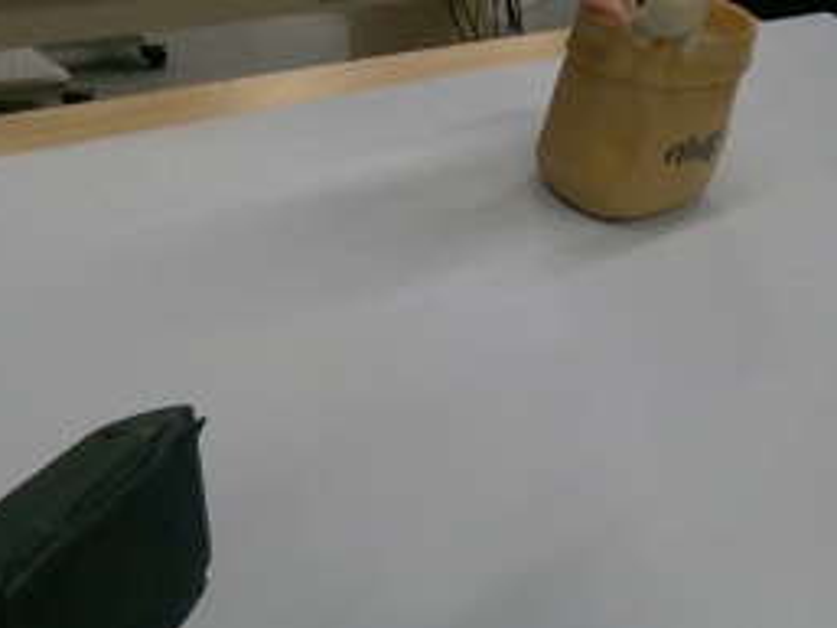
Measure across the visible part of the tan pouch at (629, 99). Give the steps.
Actual span ≈ 7.4 cm
Endpoints: (561, 78), (725, 129)
Span in the image = sqrt((725 - 561)^2 + (129 - 78)^2) = 172 px
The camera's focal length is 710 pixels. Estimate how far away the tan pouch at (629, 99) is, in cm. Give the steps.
Distance from the camera = focal length * actual span / span in the image = 710 * 7.4 / 172 = 30.5 cm
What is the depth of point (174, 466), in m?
0.081
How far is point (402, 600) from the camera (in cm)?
17.6
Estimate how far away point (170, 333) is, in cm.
24.2
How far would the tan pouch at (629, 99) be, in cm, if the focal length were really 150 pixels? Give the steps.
Distance from the camera = focal length * actual span / span in the image = 150 * 7.4 / 172 = 6.5 cm
